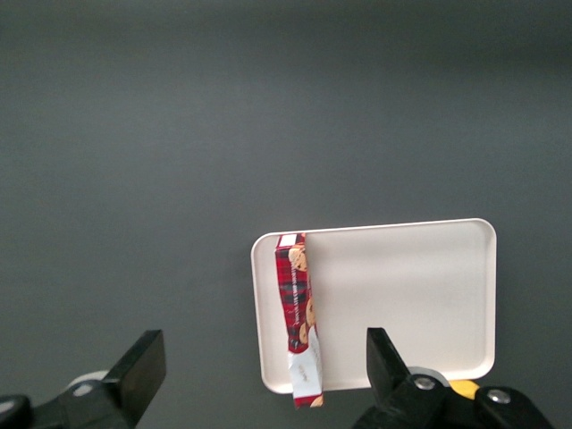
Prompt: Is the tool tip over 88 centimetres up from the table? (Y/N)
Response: N

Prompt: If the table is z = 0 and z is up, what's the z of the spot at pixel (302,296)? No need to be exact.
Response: Its height is 6 centimetres.

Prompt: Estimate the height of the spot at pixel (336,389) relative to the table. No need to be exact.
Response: It's 0 centimetres up.

